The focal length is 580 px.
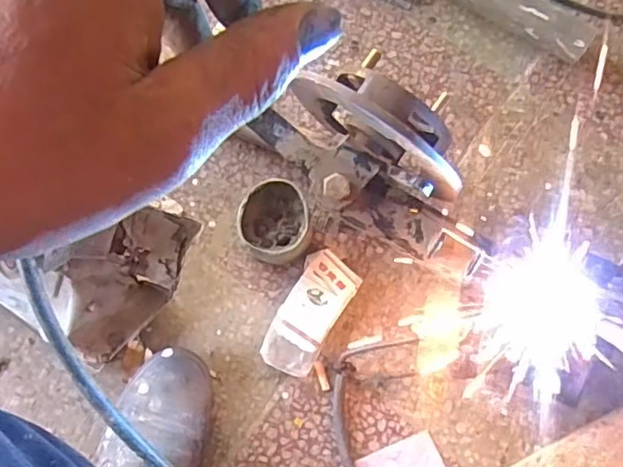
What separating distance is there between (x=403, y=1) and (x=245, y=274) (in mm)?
413

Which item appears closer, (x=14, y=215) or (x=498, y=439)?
(x=14, y=215)

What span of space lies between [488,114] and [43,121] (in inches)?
26.57

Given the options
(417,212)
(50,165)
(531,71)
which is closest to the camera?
(50,165)

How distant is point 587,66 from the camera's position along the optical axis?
739 millimetres

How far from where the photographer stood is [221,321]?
672 millimetres

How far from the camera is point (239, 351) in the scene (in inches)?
26.17

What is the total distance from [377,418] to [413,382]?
55 mm

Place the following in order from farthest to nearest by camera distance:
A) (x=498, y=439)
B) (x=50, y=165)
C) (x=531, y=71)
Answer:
(x=531, y=71)
(x=498, y=439)
(x=50, y=165)

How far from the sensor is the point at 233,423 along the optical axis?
25.39 inches

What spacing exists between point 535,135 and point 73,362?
1.907 ft

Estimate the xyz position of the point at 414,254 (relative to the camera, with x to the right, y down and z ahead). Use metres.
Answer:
(0.100, 0.021, 0.585)

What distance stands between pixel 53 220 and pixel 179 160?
0.034m

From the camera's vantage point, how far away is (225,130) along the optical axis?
0.515 ft

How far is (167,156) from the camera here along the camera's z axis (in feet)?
0.473

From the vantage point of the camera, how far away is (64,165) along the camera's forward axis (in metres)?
0.132

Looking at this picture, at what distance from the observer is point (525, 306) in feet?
1.816

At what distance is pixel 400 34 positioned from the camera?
2.478ft

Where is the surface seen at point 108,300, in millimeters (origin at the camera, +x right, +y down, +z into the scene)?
(-226, 74, 634)

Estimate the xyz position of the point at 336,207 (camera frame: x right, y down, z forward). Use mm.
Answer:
(22, -25, 568)

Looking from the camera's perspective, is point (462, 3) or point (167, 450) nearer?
point (167, 450)

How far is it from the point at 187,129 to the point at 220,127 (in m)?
0.011
